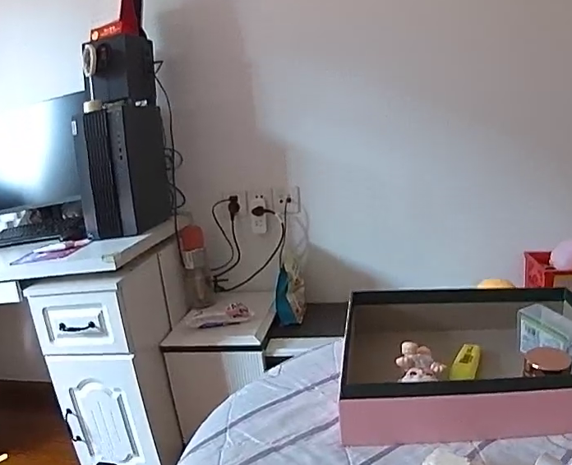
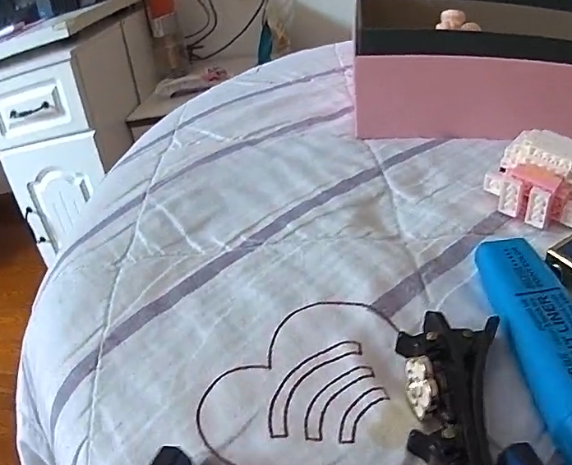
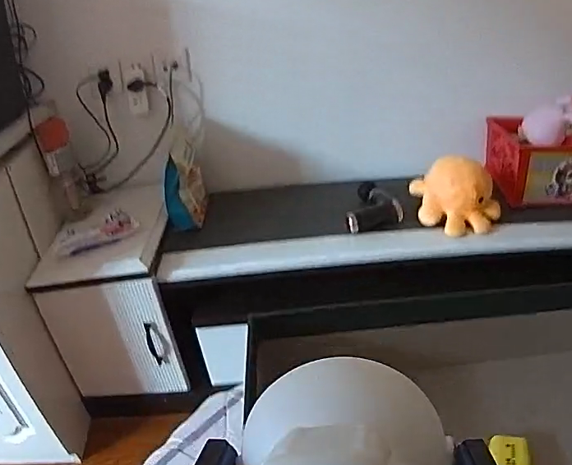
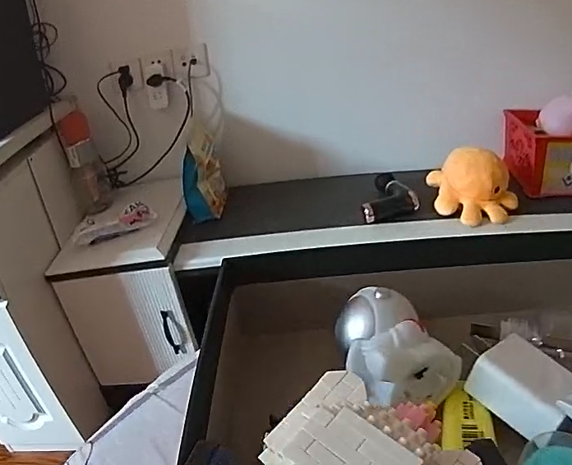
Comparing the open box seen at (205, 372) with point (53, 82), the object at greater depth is point (53, 82).
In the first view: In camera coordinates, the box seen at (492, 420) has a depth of 0.38 meters.
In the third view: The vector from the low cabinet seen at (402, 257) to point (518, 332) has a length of 0.71 meters.
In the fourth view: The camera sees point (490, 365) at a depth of 0.21 meters.
